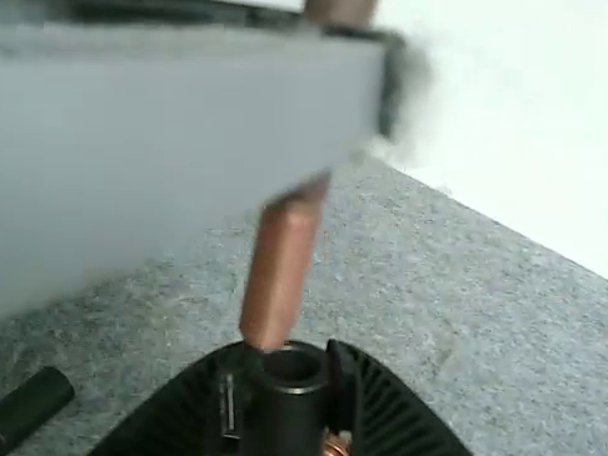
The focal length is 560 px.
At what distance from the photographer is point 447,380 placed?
0.978 ft

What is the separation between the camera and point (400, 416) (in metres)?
0.100

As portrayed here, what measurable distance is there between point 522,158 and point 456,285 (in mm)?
136

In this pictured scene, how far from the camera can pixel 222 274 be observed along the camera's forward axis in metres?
0.329

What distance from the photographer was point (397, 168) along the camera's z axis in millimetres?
509

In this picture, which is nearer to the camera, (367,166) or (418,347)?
(418,347)

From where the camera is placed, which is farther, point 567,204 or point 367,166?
point 367,166

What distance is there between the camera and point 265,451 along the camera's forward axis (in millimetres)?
115

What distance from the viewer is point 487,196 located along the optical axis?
471 mm

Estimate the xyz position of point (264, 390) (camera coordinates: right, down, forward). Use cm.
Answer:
(-0.8, 3.2, 11.1)

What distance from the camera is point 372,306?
336mm

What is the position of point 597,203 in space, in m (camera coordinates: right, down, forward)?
(0.222, -0.019, 0.424)

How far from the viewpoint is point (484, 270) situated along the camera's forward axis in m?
0.401

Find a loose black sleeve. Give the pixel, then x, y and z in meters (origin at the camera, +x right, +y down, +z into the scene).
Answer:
(23, 409), at (-0.107, 0.069, 0.217)

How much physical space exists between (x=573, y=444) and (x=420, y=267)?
0.473 feet

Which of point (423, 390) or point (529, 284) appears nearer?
point (423, 390)

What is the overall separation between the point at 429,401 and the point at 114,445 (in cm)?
22.3
